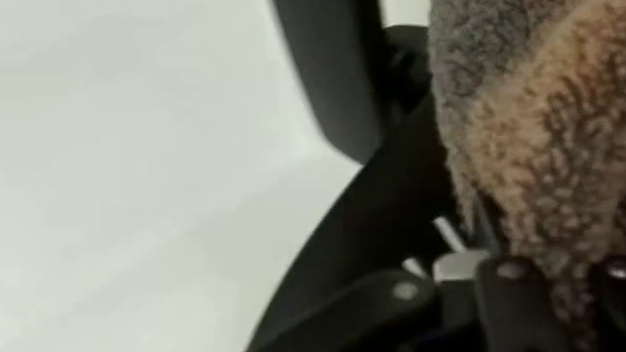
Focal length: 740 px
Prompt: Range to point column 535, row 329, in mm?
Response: 100 mm.

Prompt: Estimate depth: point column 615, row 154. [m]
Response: 0.122 m.

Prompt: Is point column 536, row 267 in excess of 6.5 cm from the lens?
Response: Yes.

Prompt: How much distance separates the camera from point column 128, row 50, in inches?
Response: 41.2 in.

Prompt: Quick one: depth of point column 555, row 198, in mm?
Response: 126 mm.

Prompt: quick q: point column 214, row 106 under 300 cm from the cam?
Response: Yes.

